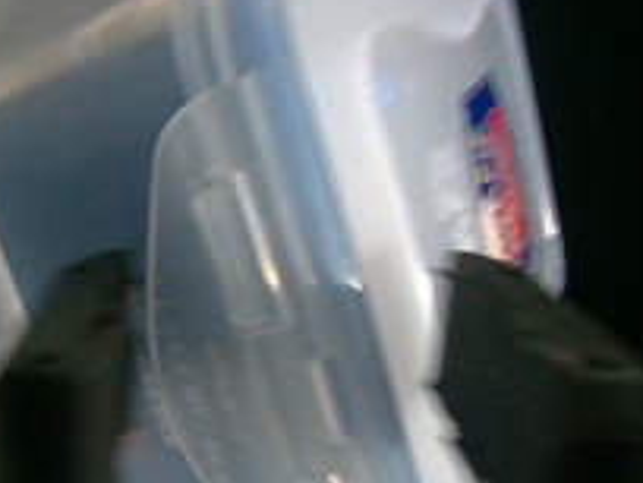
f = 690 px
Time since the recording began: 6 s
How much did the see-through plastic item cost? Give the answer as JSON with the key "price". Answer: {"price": "can't tell from the photo"}
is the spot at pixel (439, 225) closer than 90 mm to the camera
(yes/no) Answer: No.
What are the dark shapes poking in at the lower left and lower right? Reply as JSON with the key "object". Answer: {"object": "gripper fingers"}
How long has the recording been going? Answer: 6 seconds
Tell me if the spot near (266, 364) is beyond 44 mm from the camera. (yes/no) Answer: Yes.
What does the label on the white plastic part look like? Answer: It is a small blue and red sticker with blurry, unreadable lettering.
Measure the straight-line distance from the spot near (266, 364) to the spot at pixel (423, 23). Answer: 70 mm.
